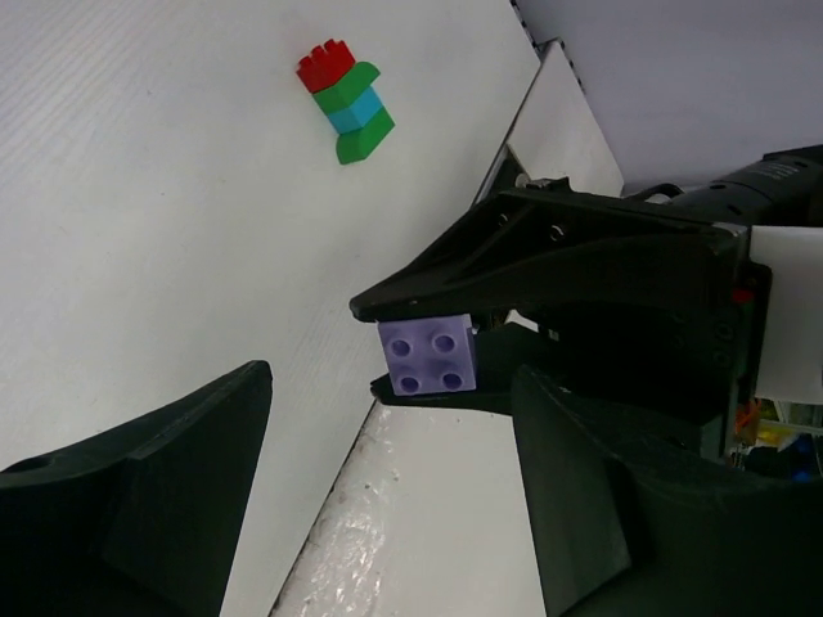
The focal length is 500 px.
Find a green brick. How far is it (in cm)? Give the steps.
Position in the image: (332, 99)
Edges: (320, 108), (375, 68)
Size in the image = √((375 − 320)² + (108 − 68)²) = 68 px
Actual size ≈ 5.4 cm
Distance from the camera = focal length × actual size / size in the image = 500 × 5.4 / 68 = 39.7 cm
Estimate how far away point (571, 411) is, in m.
0.10
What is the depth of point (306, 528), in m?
0.42
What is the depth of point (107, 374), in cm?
30.8
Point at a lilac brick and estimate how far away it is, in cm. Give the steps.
Position in the image: (430, 352)
Edges: (386, 359), (473, 352)
Size in the image = √((473 − 386)² + (359 − 352)²) = 87 px
Actual size ≈ 3.2 cm
Distance from the camera = focal length × actual size / size in the image = 500 × 3.2 / 87 = 18.4 cm
